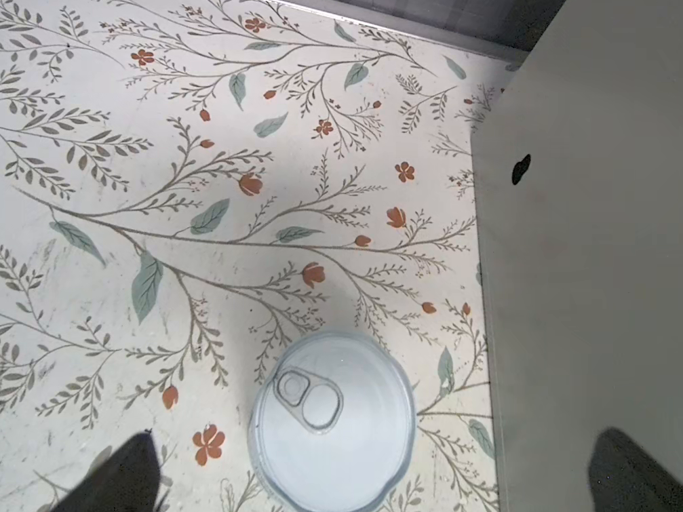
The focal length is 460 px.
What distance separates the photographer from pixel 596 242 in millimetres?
212

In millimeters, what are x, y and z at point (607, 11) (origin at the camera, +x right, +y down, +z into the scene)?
(138, -119, 214)

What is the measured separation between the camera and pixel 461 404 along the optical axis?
0.957 ft

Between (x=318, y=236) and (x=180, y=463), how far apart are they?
0.468 feet

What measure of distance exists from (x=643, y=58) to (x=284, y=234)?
8.78 inches

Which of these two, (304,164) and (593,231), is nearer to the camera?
(593,231)

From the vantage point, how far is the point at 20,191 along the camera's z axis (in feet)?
0.94

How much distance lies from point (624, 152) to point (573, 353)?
0.304 ft

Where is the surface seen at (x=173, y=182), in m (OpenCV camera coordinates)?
(-0.110, -0.047, 0.308)

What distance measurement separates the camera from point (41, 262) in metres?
0.28

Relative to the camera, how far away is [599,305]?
0.21m

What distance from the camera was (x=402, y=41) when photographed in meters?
0.40

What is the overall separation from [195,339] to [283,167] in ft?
0.40

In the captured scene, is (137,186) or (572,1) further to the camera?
(137,186)

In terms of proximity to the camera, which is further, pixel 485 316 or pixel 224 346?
pixel 485 316

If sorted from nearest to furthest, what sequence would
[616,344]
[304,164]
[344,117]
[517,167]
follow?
[616,344] < [517,167] < [304,164] < [344,117]

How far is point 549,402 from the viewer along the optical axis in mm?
237

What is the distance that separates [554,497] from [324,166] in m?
0.23

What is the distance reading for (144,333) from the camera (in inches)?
10.72

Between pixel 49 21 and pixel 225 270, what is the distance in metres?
0.23

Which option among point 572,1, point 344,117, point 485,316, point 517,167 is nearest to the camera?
point 572,1

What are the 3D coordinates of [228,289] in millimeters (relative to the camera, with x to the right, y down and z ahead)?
(-68, 18, 290)

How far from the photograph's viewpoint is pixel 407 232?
0.33 meters
